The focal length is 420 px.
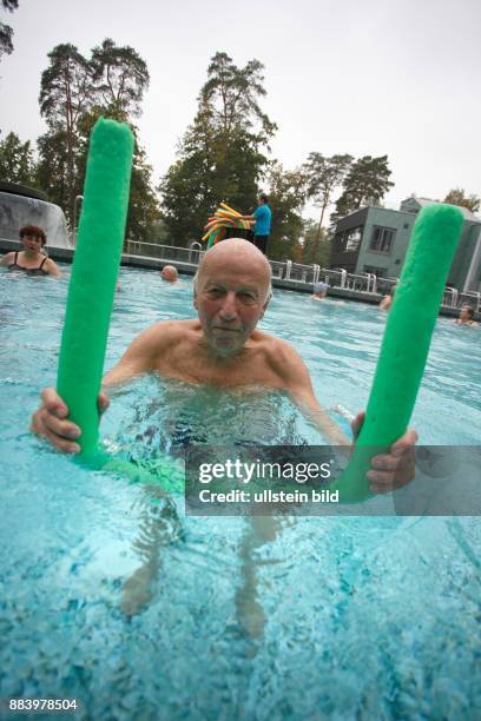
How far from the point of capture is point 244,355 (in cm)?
240

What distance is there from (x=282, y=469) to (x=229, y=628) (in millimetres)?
758

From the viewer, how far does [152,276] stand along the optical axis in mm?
14180

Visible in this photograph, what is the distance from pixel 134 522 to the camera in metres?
1.57

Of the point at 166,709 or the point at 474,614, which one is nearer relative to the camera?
the point at 166,709

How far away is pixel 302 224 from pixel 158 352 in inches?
1469

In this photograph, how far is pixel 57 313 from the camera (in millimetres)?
5914

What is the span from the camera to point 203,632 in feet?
3.94

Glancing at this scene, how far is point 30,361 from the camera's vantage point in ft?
11.9

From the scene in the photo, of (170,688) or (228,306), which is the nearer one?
(170,688)

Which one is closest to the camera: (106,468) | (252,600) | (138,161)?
(252,600)

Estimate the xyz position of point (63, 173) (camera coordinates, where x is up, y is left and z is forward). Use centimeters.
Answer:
(1430, 1357, 3200)

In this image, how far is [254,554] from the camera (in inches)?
58.2

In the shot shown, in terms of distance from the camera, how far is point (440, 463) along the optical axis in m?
2.53

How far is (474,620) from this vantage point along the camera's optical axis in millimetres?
1367

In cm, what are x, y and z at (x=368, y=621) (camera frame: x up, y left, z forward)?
(-82, -40, 131)

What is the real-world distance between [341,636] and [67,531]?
98cm

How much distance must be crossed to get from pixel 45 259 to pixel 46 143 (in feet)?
94.1

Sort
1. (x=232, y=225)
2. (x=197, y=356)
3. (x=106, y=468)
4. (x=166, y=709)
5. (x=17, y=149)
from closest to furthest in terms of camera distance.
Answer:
1. (x=166, y=709)
2. (x=106, y=468)
3. (x=197, y=356)
4. (x=232, y=225)
5. (x=17, y=149)

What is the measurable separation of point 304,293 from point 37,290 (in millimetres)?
10885

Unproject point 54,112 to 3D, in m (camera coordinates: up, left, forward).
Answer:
(17.57, 13.14, 29.61)

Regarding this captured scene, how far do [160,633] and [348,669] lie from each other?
0.53 m

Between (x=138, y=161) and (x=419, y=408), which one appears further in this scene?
(x=138, y=161)
